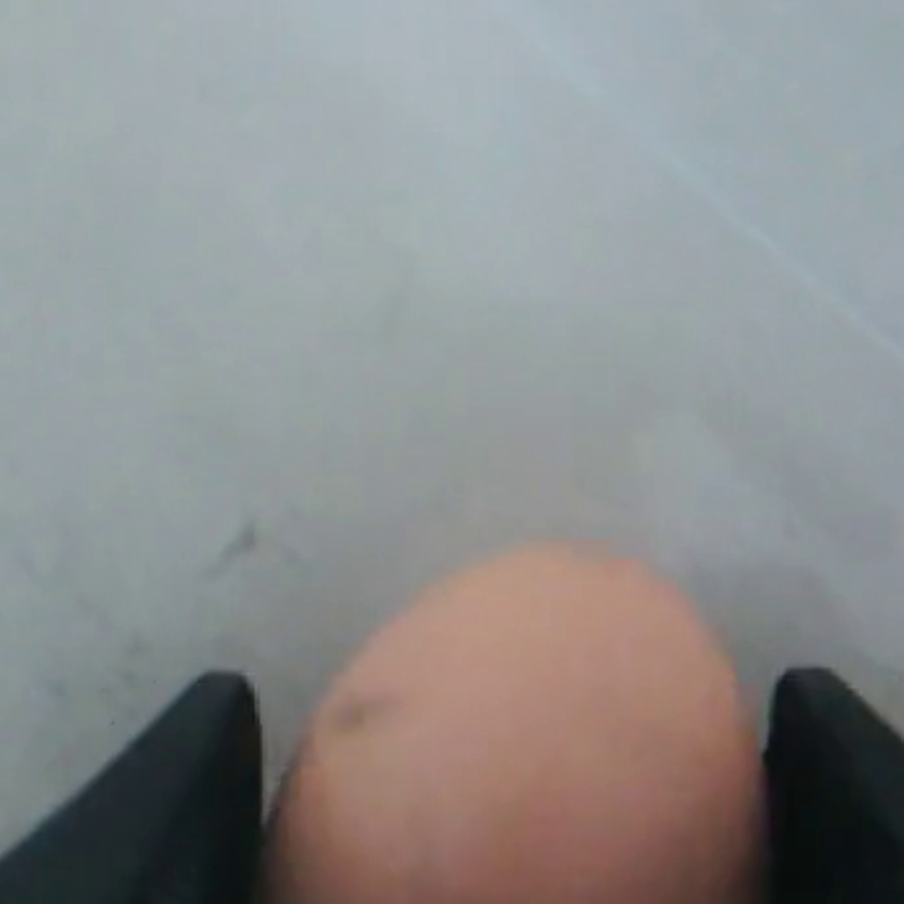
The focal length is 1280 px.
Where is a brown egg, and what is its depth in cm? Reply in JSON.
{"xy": [510, 879], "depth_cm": 9.7}
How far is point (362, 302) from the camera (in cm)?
13.7
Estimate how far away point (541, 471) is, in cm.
13.7
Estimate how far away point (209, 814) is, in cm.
9.7
